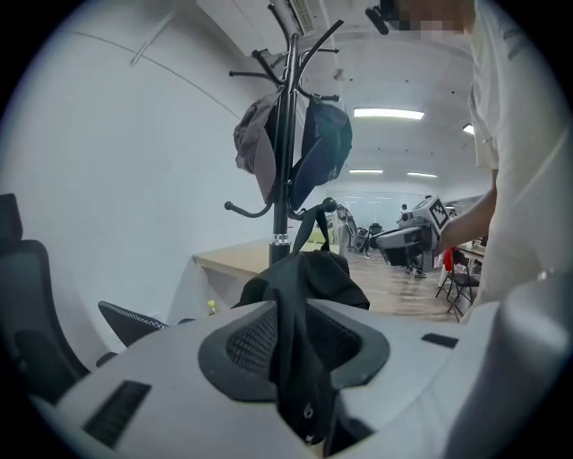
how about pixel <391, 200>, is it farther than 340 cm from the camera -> yep
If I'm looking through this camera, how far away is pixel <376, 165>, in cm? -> 437.0 cm
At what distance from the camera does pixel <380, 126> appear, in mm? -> 2754 mm
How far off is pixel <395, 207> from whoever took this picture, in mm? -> 4282 mm
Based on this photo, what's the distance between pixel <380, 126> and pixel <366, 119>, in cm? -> 53.3 cm
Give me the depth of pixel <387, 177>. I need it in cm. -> 431.4 cm
